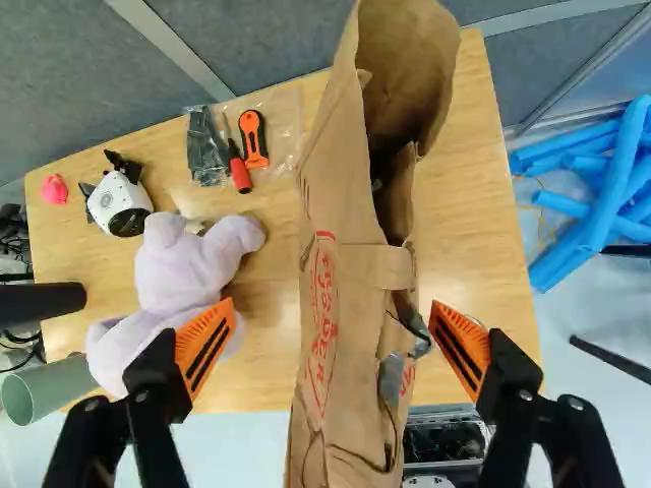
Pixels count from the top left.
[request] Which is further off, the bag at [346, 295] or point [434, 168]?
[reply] point [434, 168]
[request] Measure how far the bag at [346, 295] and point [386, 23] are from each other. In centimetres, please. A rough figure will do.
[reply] 15
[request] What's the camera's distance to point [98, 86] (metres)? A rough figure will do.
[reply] 0.42
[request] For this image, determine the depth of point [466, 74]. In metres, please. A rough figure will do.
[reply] 0.39
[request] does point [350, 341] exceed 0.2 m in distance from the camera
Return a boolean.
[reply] false
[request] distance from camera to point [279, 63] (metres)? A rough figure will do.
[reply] 0.44
